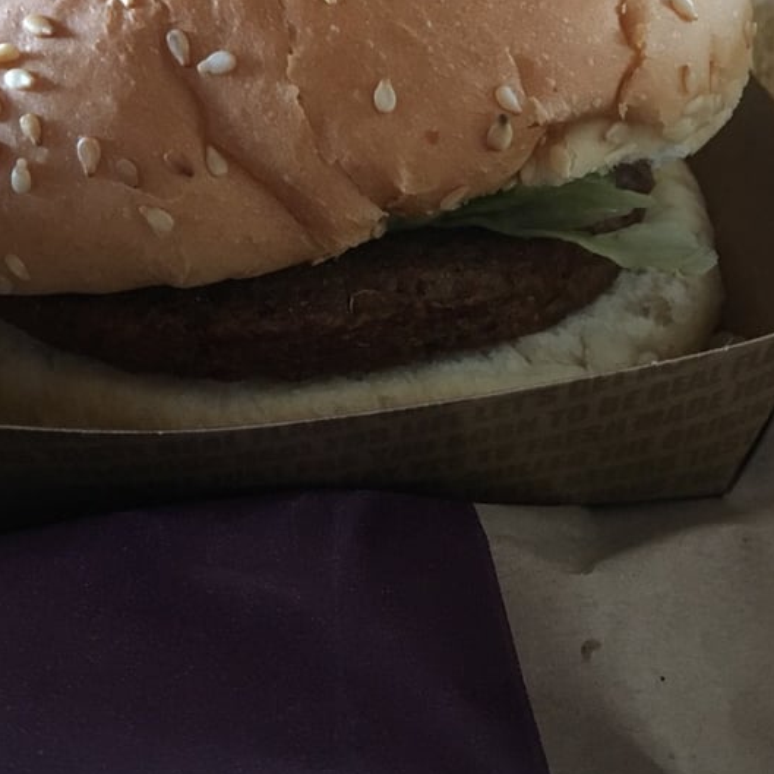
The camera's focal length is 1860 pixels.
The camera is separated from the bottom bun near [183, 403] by 24 centimetres.
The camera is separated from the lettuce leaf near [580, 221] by 24 centimetres.
